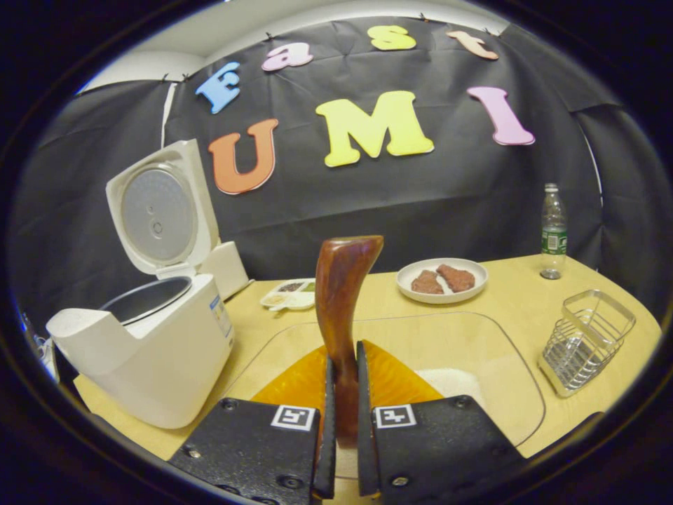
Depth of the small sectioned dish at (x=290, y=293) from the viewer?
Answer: It's 57.2 cm away.
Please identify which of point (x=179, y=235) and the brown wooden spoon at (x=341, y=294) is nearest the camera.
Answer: The brown wooden spoon at (x=341, y=294) sits closer.
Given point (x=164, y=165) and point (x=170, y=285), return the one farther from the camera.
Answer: point (x=170, y=285)
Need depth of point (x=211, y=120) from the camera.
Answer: It's roughly 67.6 cm from the lens.
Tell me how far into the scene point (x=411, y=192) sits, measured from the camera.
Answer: 62.1 cm from the camera.
